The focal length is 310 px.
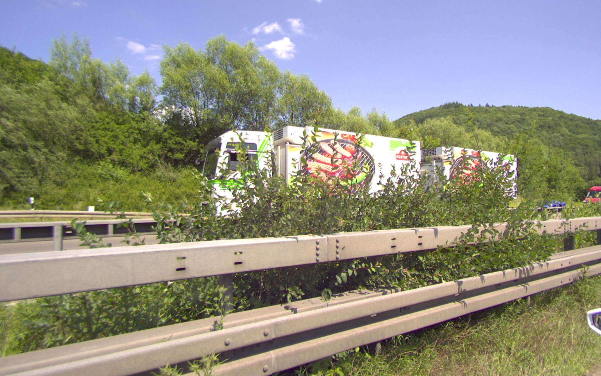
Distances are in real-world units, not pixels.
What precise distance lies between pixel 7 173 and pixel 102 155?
17.7 ft

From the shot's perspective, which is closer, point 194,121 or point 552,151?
point 194,121

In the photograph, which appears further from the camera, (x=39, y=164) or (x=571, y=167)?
(x=571, y=167)

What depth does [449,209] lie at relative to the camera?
10.4 ft

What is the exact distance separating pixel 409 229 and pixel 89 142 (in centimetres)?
2364

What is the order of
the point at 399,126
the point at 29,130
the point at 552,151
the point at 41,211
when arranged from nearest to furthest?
the point at 41,211, the point at 29,130, the point at 399,126, the point at 552,151

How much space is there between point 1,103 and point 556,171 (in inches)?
2714

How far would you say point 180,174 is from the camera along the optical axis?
23.1 m

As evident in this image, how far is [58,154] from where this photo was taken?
18617 millimetres

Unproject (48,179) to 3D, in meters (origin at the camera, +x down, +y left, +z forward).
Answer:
(-0.65, 15.28, 18.53)

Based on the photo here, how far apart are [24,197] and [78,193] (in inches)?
96.6

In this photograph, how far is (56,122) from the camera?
19.3 metres

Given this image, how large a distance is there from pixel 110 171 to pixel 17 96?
603cm

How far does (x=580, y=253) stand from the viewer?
13.1 feet

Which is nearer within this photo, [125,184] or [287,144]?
[287,144]

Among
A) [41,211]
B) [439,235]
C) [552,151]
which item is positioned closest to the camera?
[439,235]

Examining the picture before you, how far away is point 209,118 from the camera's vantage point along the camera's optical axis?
79.0ft

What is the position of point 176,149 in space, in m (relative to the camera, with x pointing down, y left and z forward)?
(-2.99, 9.73, 23.71)

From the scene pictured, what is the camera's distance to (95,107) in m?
23.1

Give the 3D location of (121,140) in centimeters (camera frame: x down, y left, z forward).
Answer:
(-349, 1331, 2262)

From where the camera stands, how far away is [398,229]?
8.94 ft

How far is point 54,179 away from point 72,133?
4.03 metres

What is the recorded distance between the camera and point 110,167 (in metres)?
20.3
